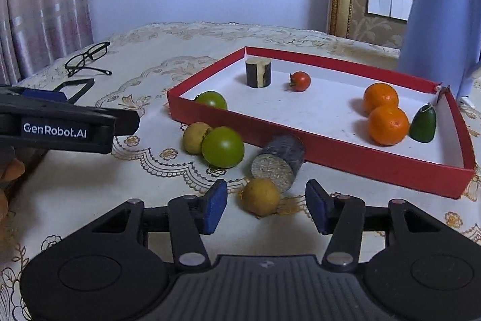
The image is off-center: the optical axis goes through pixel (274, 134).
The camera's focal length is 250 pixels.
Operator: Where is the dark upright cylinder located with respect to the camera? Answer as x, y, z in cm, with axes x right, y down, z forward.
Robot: [-1.1, -7.0, 32.8]
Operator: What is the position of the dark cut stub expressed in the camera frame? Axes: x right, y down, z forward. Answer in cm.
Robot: [0.9, 2.6, 18.0]
